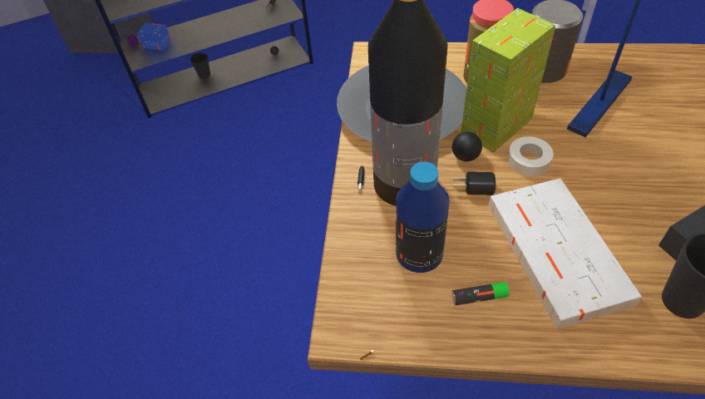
3D distance between the box at pixel (563, 253) and the charger at pixel (478, 183): 145 mm
the bottle at pixel (421, 219) camera distance: 630 mm
the charger at pixel (478, 183)-the spot at (32, 199) closer to camera: the charger at pixel (478, 183)
the box at pixel (563, 253) depth estimate: 693 mm
sensor-to-spot at (312, 204) distance: 2011 mm
relative depth the spot at (137, 213) wrt the spot at (415, 191): 1411 mm
distance from camera to the spot at (409, 228): 649 mm
